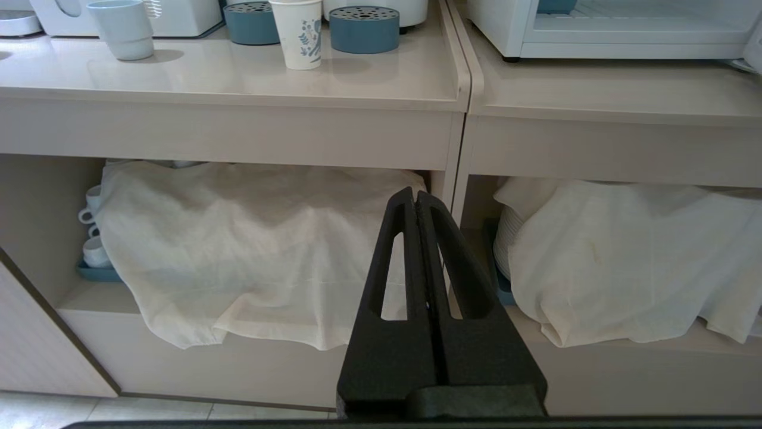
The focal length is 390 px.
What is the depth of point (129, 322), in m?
0.840
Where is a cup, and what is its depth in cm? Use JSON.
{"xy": [136, 33], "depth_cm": 57.8}
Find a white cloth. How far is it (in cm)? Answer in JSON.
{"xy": [239, 242], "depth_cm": 78.4}
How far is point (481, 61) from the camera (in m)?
0.596
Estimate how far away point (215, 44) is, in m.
0.673
